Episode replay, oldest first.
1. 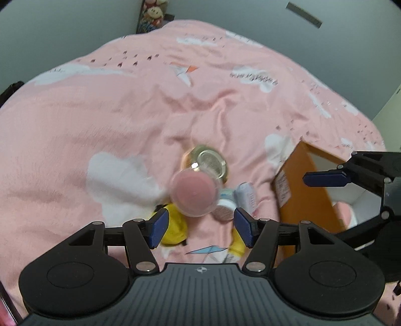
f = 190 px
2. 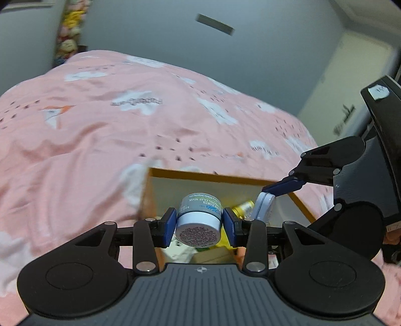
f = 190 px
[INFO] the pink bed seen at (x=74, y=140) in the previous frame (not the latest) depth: 0.144 m
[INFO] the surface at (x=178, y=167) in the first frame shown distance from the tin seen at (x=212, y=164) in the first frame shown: 0.061 m
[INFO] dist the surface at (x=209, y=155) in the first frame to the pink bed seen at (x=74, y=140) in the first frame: 0.207 m
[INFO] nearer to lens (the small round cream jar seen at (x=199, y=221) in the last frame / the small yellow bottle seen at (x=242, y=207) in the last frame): the small round cream jar
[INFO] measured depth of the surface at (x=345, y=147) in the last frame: 0.136 m
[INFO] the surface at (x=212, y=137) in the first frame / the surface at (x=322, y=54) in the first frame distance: 2.145 m
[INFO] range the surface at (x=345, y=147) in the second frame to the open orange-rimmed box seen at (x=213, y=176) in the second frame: 0.222 m
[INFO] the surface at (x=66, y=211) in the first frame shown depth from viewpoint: 0.115 m
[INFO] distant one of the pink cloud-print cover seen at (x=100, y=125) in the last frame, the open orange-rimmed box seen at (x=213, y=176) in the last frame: the pink cloud-print cover
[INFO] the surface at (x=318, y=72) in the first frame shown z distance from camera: 1.671 m
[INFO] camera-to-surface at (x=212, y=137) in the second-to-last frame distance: 0.342 m
